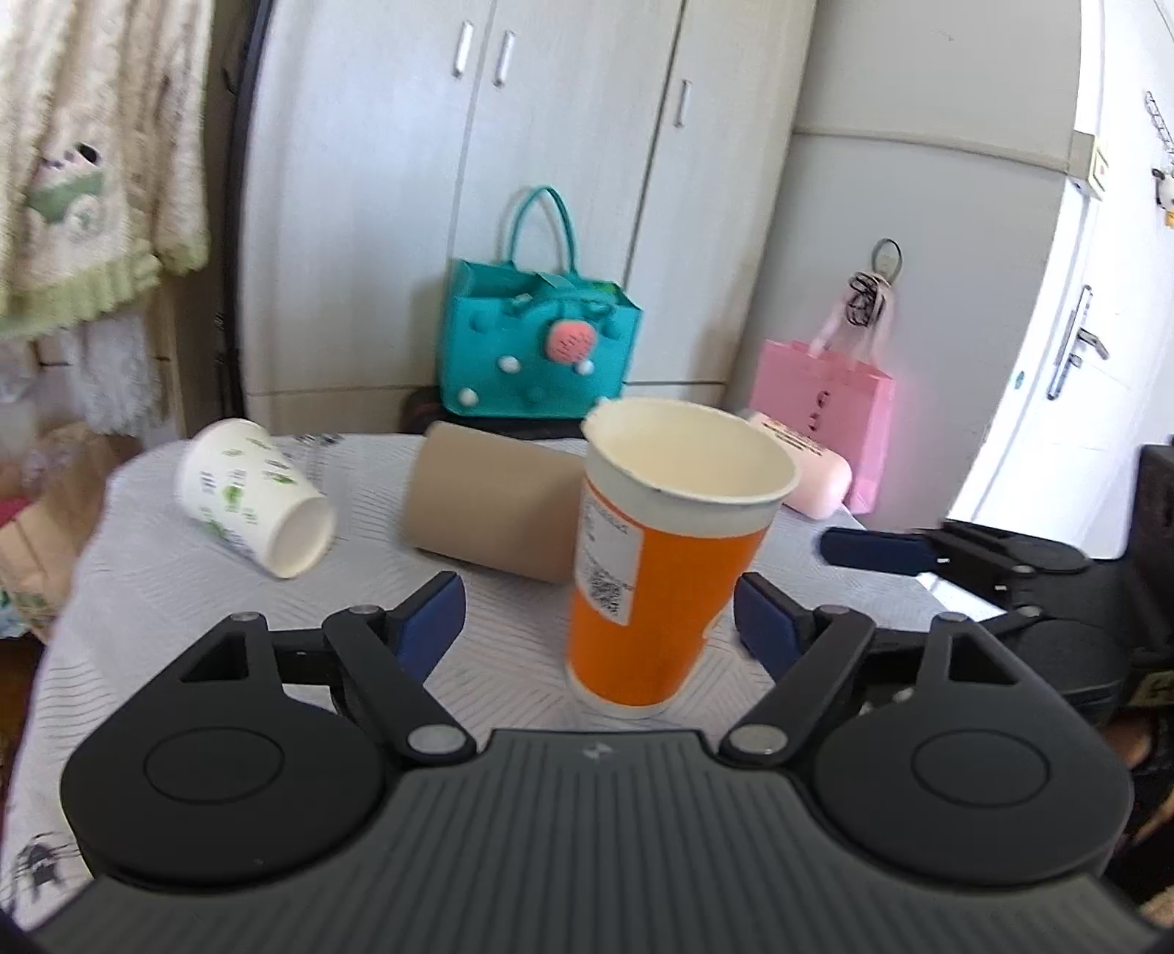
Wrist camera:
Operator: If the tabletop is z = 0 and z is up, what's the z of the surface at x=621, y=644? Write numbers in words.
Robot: Six centimetres
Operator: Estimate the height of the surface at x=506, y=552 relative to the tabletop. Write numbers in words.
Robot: Three centimetres
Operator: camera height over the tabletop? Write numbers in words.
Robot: Twenty-two centimetres
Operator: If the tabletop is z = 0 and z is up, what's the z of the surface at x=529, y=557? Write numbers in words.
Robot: Three centimetres
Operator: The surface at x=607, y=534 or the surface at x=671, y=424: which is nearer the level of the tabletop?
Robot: The surface at x=607, y=534
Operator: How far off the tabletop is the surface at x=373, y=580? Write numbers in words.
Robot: Zero centimetres
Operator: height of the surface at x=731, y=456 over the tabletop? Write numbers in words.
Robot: Thirteen centimetres
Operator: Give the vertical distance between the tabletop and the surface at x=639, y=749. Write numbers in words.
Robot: Sixteen centimetres
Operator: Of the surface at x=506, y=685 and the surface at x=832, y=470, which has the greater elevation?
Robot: The surface at x=832, y=470
